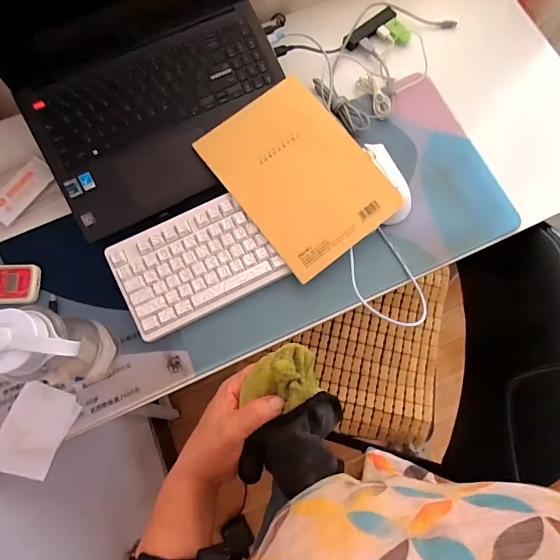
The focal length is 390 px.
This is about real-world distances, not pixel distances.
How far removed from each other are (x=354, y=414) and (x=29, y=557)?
0.61 metres

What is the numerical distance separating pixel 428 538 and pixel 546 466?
0.43m

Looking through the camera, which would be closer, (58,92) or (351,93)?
(58,92)

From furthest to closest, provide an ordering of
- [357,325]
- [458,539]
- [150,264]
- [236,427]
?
[357,325] → [150,264] → [236,427] → [458,539]

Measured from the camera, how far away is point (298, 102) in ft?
1.84

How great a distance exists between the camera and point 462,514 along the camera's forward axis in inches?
9.46

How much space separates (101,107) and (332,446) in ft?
2.43

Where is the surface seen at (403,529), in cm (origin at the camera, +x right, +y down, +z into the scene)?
(7.6, 15.3, 23.8)

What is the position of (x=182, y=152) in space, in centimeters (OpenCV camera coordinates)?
(-14.2, -18.4, 56.4)

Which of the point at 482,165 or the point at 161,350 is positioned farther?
the point at 482,165

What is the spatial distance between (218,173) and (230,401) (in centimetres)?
33.3

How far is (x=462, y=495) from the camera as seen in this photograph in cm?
26.1

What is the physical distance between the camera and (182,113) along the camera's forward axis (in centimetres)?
56.3

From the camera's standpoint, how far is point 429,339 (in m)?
0.88

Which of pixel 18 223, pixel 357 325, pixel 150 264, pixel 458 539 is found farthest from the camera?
pixel 357 325

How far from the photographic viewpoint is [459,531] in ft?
0.74

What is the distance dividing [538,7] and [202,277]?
822mm

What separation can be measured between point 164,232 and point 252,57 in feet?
0.95

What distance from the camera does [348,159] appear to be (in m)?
0.55

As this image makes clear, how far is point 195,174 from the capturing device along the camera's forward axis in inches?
22.17

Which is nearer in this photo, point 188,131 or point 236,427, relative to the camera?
point 236,427

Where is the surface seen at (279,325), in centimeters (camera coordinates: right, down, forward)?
(-0.1, 6.5, 56.1)

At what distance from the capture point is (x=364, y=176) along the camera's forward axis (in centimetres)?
54.6
